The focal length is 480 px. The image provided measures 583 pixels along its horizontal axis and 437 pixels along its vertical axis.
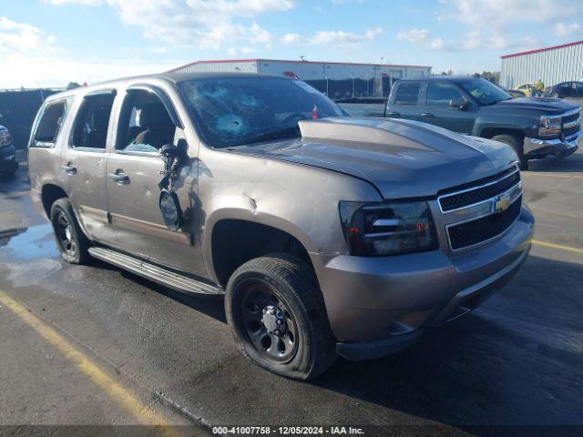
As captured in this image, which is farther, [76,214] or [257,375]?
[76,214]

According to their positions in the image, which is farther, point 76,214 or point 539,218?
point 539,218

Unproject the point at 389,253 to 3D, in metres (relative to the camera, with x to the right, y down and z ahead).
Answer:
(0.51, 0.18, 2.49)

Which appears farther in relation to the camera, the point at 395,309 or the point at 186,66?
the point at 186,66

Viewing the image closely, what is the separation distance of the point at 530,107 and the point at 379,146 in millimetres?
7249

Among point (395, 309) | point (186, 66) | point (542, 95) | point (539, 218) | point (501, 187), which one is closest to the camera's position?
point (395, 309)

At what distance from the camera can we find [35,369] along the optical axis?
3.40 meters

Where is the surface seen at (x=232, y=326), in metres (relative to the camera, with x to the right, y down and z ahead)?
(-0.40, 0.73, 3.24)

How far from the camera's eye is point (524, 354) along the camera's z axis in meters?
3.23

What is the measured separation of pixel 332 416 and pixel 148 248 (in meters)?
2.08

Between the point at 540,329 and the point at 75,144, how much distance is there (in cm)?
450

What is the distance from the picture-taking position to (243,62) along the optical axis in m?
30.9

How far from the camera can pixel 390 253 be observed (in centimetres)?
249

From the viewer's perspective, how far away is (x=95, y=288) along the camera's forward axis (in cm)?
481

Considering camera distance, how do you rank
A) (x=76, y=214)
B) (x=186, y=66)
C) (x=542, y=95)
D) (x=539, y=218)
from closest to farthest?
(x=76, y=214)
(x=539, y=218)
(x=542, y=95)
(x=186, y=66)

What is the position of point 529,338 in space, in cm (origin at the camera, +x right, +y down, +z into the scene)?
(169, 85, 342)

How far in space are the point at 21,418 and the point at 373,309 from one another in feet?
7.18

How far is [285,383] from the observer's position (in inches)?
120

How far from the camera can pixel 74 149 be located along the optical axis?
4762 millimetres

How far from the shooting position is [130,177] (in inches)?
152

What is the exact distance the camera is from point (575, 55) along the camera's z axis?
127 ft

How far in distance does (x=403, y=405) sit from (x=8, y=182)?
1274 centimetres

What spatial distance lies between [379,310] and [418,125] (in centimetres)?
167
